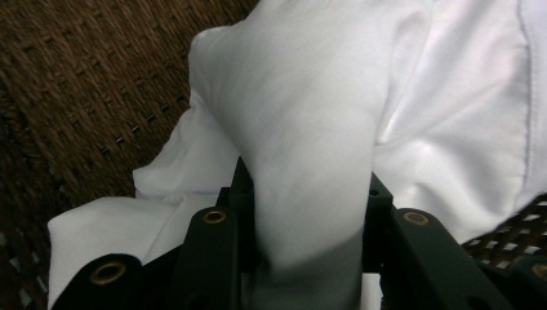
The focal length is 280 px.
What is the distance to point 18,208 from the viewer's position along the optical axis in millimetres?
162

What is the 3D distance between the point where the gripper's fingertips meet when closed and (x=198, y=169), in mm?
58

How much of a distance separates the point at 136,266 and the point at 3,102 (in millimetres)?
179

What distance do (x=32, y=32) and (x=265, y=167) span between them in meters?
0.19

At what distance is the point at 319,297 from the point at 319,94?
55 millimetres

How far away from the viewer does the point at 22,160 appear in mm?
165

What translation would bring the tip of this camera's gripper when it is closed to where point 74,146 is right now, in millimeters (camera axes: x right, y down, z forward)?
(-132, -13, 57)

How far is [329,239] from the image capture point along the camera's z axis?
7.2 cm

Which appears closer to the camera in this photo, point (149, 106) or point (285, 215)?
point (285, 215)

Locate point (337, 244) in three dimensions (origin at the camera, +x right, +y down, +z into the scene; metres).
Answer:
(0.016, 0.023, 0.072)

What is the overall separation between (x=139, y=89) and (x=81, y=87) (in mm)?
34

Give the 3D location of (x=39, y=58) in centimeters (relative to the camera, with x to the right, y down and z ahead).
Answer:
(-14.5, -6.0, 17.2)

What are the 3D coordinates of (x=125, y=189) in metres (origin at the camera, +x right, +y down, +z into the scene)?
(-0.092, 0.021, 0.173)

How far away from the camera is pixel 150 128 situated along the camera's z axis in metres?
0.18

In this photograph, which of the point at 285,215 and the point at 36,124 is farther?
the point at 36,124

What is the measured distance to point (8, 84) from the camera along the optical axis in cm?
16.8

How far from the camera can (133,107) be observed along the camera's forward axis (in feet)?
0.59

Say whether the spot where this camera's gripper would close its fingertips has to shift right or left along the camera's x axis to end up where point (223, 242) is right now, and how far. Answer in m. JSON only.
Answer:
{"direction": "left", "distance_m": 0.021}

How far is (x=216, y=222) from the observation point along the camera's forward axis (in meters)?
0.07

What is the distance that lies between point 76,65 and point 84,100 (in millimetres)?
23

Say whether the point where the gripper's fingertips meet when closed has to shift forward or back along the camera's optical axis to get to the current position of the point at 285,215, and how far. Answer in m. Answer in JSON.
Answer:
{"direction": "back", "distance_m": 0.040}

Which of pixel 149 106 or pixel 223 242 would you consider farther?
pixel 149 106

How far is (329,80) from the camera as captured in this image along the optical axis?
0.256ft

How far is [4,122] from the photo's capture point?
0.17 metres

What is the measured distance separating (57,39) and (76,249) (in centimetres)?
14.0
